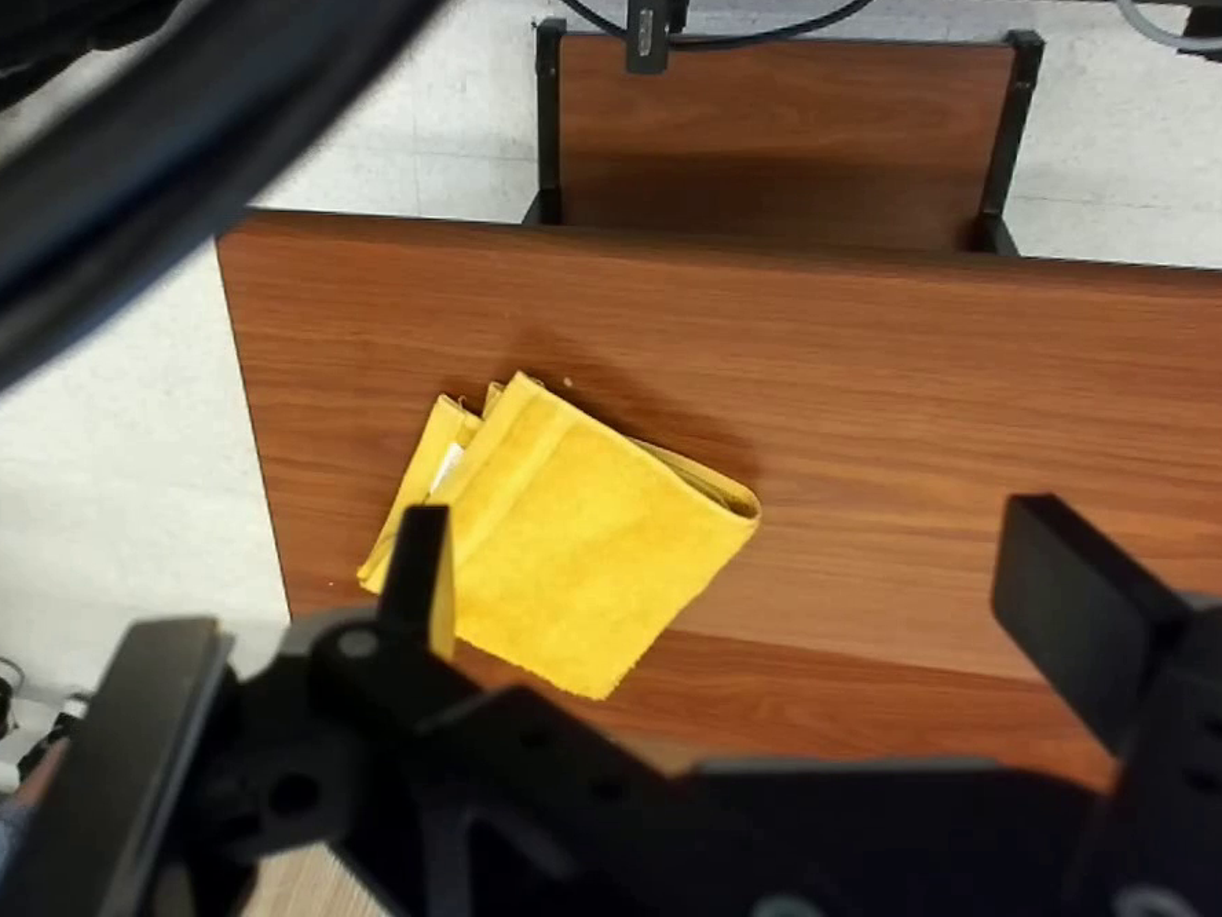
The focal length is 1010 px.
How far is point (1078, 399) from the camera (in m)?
0.478
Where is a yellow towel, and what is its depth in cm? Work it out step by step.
Pixel: (600, 526)
Edge pixels: (408, 464), (685, 604)
Size in the image = √((685 − 408)² + (604 − 464)²) = 310 px
True size ≈ 17.5 cm
Depth = focal length × true size / size in the image = 1010 × 17.5 / 310 = 57.0 cm
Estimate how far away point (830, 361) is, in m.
0.495
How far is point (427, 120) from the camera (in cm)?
119.0
